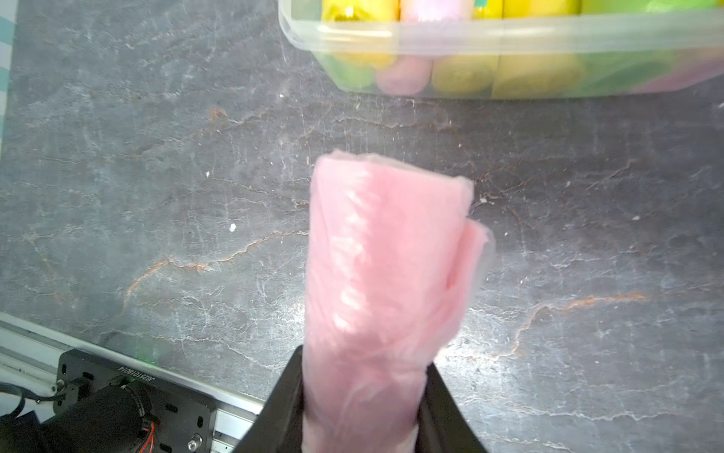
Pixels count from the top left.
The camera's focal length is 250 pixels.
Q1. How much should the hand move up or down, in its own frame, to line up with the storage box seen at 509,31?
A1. 11.1 cm up

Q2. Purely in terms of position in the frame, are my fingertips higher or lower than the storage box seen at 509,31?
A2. Lower

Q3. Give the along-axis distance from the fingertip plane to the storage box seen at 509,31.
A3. Roughly 9.5 cm

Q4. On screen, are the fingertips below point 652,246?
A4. Yes

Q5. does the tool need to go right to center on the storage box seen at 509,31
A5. Yes

